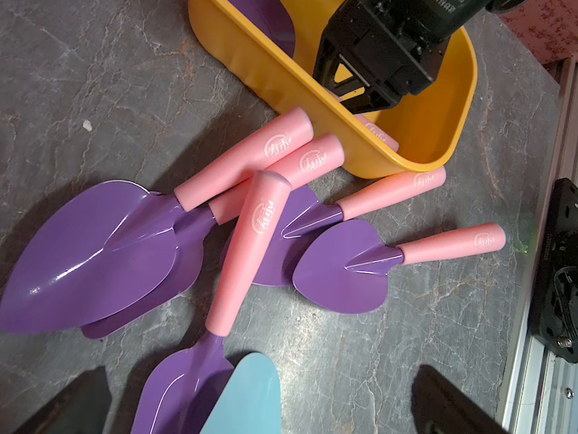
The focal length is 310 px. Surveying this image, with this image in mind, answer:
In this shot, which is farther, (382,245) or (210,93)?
(382,245)

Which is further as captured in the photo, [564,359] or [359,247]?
[564,359]

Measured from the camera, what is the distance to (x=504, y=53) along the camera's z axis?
444 millimetres

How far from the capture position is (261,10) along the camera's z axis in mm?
252

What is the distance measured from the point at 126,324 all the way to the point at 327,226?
0.168m

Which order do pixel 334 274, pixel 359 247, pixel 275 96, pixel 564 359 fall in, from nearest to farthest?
pixel 275 96, pixel 334 274, pixel 359 247, pixel 564 359

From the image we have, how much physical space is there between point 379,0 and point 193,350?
9.03 inches

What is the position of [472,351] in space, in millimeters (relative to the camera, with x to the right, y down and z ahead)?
(174, 120, 328)

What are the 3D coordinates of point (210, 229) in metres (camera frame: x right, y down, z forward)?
(-0.056, 0.008, 0.217)

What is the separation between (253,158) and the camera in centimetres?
20.8

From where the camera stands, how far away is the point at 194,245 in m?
0.214

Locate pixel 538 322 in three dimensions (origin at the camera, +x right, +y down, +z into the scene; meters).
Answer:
(0.261, 0.103, 0.366)

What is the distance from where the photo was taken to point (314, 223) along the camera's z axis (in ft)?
0.863

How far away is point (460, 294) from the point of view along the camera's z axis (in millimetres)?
333

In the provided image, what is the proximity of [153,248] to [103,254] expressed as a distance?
0.030m

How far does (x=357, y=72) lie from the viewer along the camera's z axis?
0.208 m

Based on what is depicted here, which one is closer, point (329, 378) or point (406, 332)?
point (329, 378)

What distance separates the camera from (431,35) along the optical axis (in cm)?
18.8

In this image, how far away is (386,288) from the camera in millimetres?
288

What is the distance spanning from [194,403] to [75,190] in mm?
152

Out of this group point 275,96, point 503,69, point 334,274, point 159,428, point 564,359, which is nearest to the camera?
point 159,428

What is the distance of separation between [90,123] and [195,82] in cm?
8.4

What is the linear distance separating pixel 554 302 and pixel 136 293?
1.417 ft
